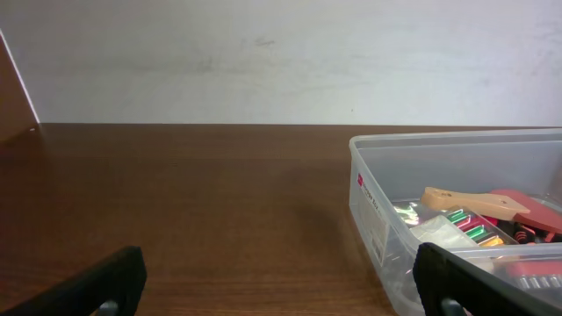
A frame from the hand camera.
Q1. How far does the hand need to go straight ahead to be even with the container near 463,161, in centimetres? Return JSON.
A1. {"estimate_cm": 26.4}

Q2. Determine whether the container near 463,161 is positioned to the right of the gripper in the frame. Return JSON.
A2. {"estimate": true}

